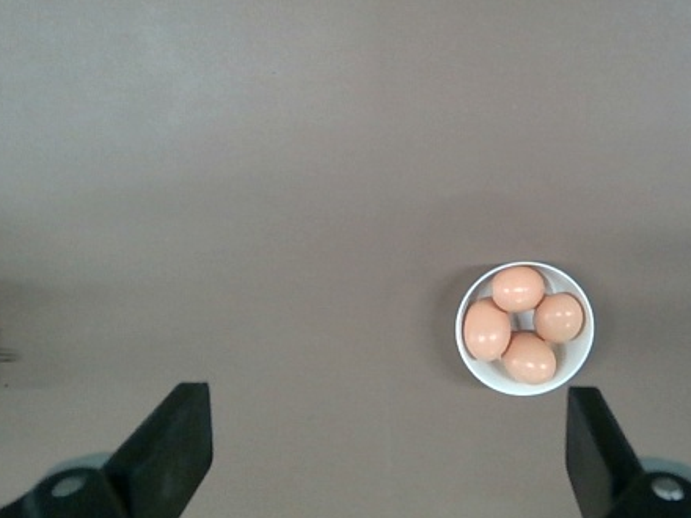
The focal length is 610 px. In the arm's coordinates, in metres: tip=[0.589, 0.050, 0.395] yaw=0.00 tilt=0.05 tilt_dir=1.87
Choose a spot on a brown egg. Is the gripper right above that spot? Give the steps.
Brown egg: at (530, 360)
Going straight down, the gripper lands at: (425, 215)
Error right in the image ~ 0.090 m
Error up in the image ~ -0.118 m
Image right, in the arm's axes = (cos(yaw), sin(yaw)) = (cos(0.00), sin(0.00)) = (1.000, 0.000)
Image up, in the arm's axes = (-sin(yaw), cos(yaw)) = (0.000, 1.000)
Move = error right * image right + error up * image up = 0.090 * (1.000, 0.000) + (-0.118) * (0.000, 1.000) = (0.090, -0.118) m
Target = tip + move = (0.589, 0.050) + (0.090, -0.118) = (0.679, -0.068) m
Length of the move = sqrt(0.090**2 + (-0.118)**2) = 0.148 m
Lined up (within 0.02 m)? 0.148 >= 0.02, so no
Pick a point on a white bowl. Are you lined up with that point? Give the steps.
White bowl: at (572, 355)
Going straight down, the gripper lands at: (425, 215)
Error right in the image ~ 0.130 m
Error up in the image ~ -0.121 m
Image right, in the arm's axes = (cos(yaw), sin(yaw)) = (cos(0.00), sin(0.00)) = (1.000, 0.000)
Image up, in the arm's axes = (-sin(yaw), cos(yaw)) = (0.000, 1.000)
Move = error right * image right + error up * image up = 0.130 * (1.000, 0.000) + (-0.121) * (0.000, 1.000) = (0.130, -0.121) m
Target = tip + move = (0.589, 0.050) + (0.130, -0.121) = (0.719, -0.071) m
Length of the move = sqrt(0.130**2 + (-0.121)**2) = 0.178 m
Lined up (within 0.02 m)? 0.178 >= 0.02, so no
